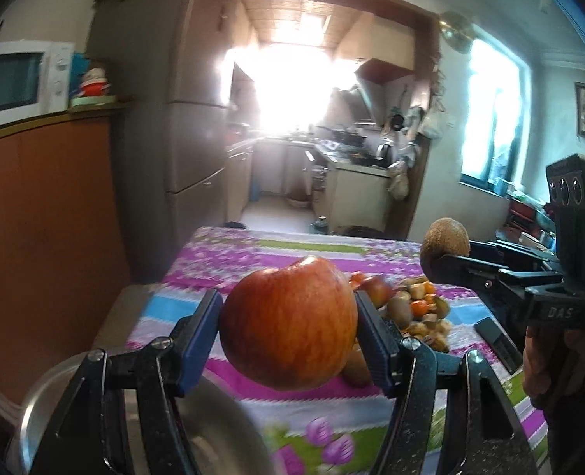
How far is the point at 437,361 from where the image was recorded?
6.7 cm

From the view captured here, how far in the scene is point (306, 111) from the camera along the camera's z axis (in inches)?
117.34

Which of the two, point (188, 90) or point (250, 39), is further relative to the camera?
point (250, 39)

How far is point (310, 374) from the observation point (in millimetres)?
82

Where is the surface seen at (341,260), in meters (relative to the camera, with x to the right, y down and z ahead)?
(0.112, 0.052, 0.540)

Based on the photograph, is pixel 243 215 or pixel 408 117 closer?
pixel 408 117

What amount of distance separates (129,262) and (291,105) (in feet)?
9.606

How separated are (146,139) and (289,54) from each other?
2875mm

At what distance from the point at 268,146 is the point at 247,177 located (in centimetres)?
64.9

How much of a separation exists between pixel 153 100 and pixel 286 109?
8.962ft

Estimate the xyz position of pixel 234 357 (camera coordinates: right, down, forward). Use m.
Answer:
(-0.024, 0.051, 0.090)

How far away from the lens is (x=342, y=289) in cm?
9.4

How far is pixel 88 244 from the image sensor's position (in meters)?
0.570

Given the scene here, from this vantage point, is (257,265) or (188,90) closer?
(257,265)

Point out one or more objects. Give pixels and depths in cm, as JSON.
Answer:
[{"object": "steel bowl", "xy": [208, 437], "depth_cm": 15.2}, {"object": "table", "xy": [338, 248], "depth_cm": 59.2}, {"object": "red apple", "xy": [290, 324], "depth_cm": 8.1}]

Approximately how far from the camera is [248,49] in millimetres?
2004

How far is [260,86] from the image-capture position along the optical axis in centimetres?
278.0

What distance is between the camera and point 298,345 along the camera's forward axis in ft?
0.262
